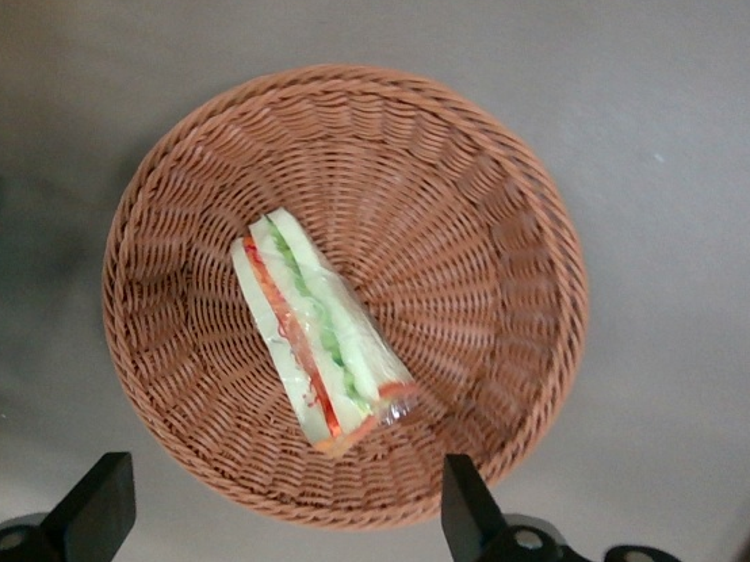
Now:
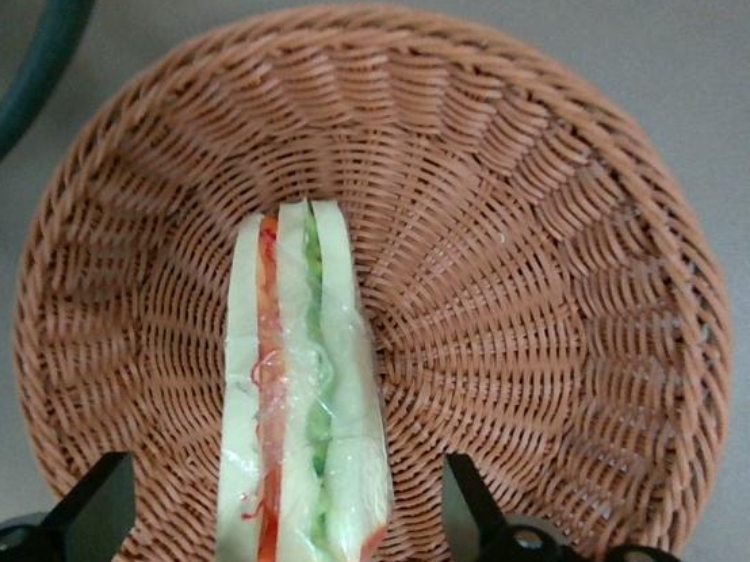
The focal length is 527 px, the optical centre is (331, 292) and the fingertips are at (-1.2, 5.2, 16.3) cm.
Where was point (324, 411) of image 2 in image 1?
[328, 330]
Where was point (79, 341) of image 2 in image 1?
[151, 348]
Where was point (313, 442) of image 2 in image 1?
[329, 349]
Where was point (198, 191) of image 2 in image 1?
[193, 242]
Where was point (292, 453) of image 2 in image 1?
[320, 361]
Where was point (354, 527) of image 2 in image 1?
[369, 380]
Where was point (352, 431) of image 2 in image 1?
[348, 334]
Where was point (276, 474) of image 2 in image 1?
[317, 376]
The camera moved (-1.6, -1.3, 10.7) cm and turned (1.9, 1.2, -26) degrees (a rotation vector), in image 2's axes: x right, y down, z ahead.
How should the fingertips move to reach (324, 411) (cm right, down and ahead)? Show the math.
Same point in image 1: (328, 330)
Lens distortion: small
Corrected for the turn = (328, 330) rotated by (-1.9, -1.2, 26) degrees = (297, 339)
Shift in y = 339 - 411 = -72 px
Pixels from centre = 339 - 292 = 47 px
Depth = (focal length · move down - pixels from centre · move ahead) / shift = (527 · (-1.3) - 47 · 10.7) / (-72) = (-685.1 - 502.9) / (-72) = -1188 / (-72) = 16.5 cm
Right of the camera = (x - centre x) · depth / focal length = (324 - 331) · 16.5 / 527 = -0.2 cm
Down from the camera = (y - centre y) · depth / focal length = (411 - 292) · 16.5 / 527 = 3.7 cm
Offset = (right, down, depth) - fingertips = (-0.2, 3.7, 16.5) - (-1.2, 5.2, 16.3) = (1.0, -1.5, 0.2) cm
Between the fingers? maybe
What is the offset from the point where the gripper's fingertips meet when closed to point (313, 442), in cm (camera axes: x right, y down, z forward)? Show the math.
Same point in image 1: (329, 349)
Lens distortion: small
Corrected for the turn = (329, 349) rotated by (-1.9, -1.2, 26) degrees = (289, 357)
Shift in y = 357 - 442 = -85 px
Pixels from centre = 357 - 292 = 65 px
Depth = (focal length · move down - pixels from centre · move ahead) / shift = (527 · (-1.3) - 65 · 10.7) / (-85) = (-685.1 - 695.5) / (-85) = -1380.6 / (-85) = 16.2 cm
Right of the camera = (x - centre x) · depth / focal length = (313 - 331) · 16.2 / 527 = -0.6 cm
Down from the camera = (y - centre y) · depth / focal length = (442 - 292) · 16.2 / 527 = 4.6 cm
Offset = (right, down, depth) - fingertips = (-0.6, 4.6, 16.2) - (-1.2, 5.2, 16.3) = (0.6, -0.6, -0.1) cm
Between the fingers? yes
